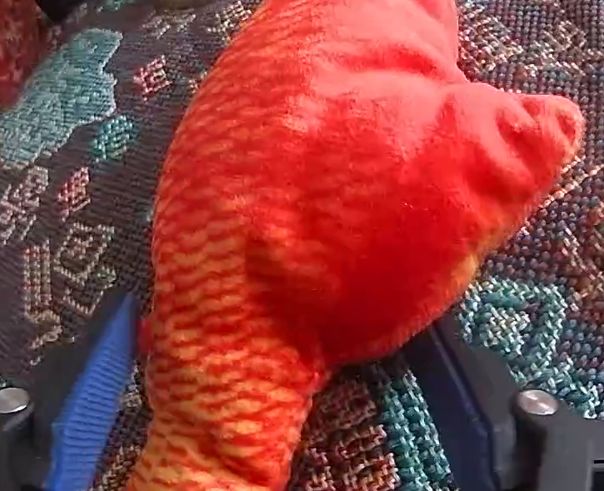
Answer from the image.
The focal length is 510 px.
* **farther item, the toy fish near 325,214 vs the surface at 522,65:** the surface at 522,65
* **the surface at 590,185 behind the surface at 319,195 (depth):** 30 mm
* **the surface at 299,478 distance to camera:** 121 mm
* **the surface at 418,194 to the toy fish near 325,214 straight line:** 18 mm
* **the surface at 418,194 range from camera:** 92 mm
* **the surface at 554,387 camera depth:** 109 mm
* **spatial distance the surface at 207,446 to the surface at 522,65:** 144 mm
